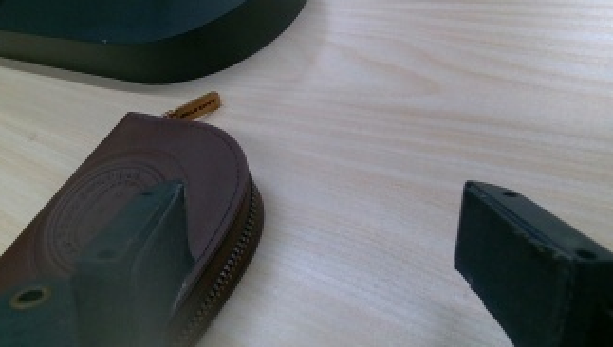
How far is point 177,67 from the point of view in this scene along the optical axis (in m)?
0.219

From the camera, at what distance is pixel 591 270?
67 millimetres

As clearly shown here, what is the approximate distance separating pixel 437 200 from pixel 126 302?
0.121m

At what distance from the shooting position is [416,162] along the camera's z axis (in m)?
0.169

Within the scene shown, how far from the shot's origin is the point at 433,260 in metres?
0.146

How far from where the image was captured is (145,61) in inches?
8.55

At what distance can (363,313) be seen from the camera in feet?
0.461

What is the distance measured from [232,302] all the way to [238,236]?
2.6cm

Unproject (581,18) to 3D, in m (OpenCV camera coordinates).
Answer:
(0.124, -0.070, 0.193)

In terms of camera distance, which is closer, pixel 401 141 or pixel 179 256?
pixel 179 256

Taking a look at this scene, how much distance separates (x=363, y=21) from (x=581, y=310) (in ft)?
0.613

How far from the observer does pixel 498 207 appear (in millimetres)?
86

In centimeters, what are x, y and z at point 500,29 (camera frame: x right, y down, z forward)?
(9.1, -6.8, 19.9)

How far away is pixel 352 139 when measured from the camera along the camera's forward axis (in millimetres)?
182

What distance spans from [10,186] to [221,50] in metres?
0.134

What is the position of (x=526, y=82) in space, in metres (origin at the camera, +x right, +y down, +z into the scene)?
(0.093, -0.039, 0.179)

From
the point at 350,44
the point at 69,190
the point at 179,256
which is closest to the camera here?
the point at 179,256

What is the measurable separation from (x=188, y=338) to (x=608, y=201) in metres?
0.150

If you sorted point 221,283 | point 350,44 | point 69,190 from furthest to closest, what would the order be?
point 350,44 > point 69,190 > point 221,283

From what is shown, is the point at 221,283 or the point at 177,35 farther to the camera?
the point at 177,35

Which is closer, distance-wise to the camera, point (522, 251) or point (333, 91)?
point (522, 251)

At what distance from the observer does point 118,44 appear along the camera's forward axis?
0.695 feet

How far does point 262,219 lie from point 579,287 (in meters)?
0.117
